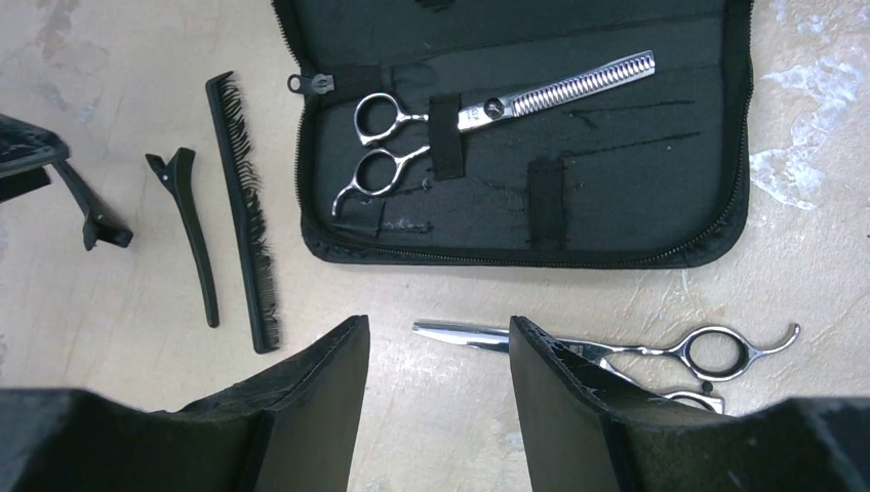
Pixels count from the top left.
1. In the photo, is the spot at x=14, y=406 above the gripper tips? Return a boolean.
False.
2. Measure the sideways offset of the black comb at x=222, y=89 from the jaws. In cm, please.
Best guess: 13cm to the left.
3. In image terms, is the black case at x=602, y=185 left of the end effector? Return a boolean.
false
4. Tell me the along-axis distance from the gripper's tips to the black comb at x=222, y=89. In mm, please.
177mm in the pointing direction.
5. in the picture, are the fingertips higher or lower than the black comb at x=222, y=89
In the picture, the fingertips appear lower than the black comb at x=222, y=89.
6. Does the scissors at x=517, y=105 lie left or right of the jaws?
The answer is right.
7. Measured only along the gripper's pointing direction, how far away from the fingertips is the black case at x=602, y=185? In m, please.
0.07m forward.
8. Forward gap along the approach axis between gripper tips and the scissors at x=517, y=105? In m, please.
0.11m along the approach axis.
